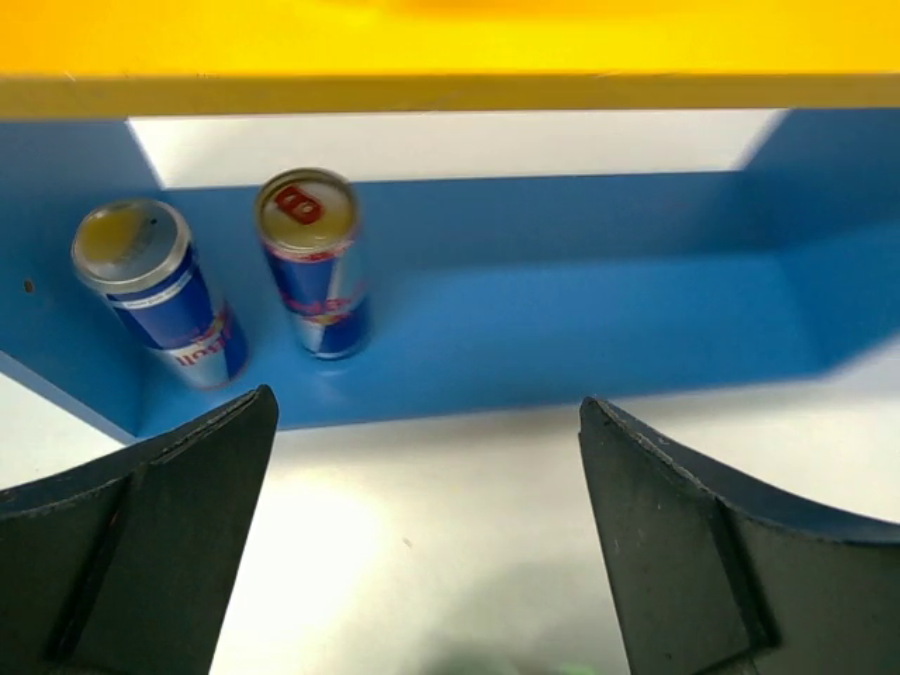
Which side of the fingers is the can at 132,246 on, and how far over?
1: right 13.7 cm
2: left 13.7 cm

2

If we only count the gripper's forward direction, how far is the can at 132,246 from the fingertips?
1: 2.9 cm
2: 10.6 cm
3: 20.0 cm
4: 5.6 cm

2

